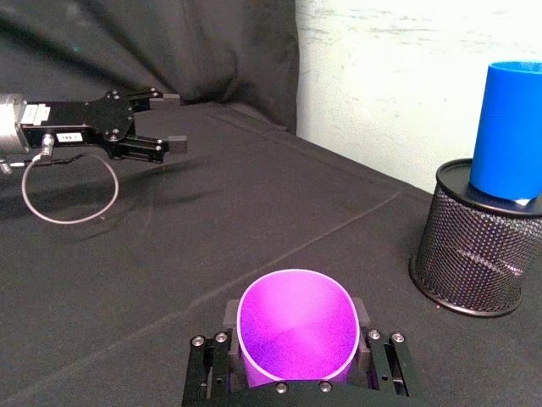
Q1. depth from camera for the point at (259, 80)
No need to be exact.
A1. 783 mm.

Q2. What's the distance from my viewpoint to the point at (99, 197)? No need to be exact.
A2. 427 mm.

Q3. How far does the camera sit from the point at (384, 364)? No need to be exact.
A3. 130 mm.

Q4. closer one? the point at (329, 39) / the point at (207, 56)
A4. The point at (207, 56).

Q5. Is the point at (442, 303) or the point at (313, 358) the nearer one?
A5. The point at (313, 358).

Q6. What's the 3D distance the point at (384, 364) to the point at (329, 39)? No need to be exact.
A6. 858 mm.

